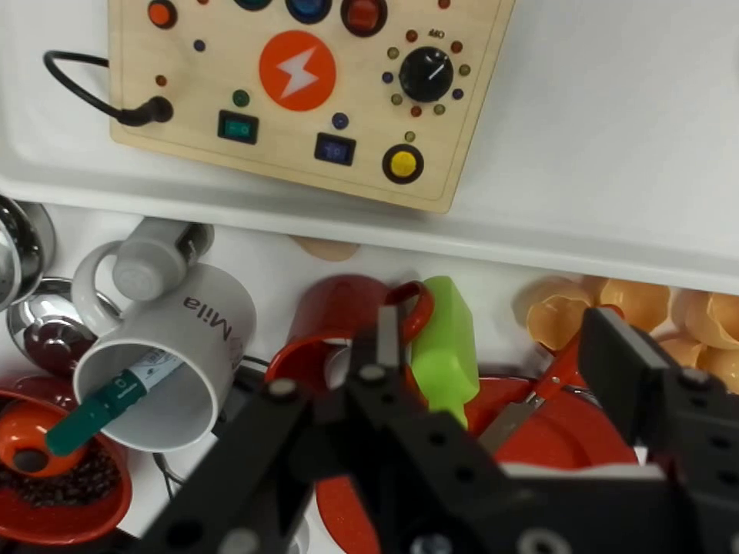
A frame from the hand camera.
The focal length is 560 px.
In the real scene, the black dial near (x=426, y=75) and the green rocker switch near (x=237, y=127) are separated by 4.1 in, point to point.
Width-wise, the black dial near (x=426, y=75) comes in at 1.0 in.
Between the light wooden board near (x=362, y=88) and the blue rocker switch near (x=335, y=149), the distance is 1.4 in.
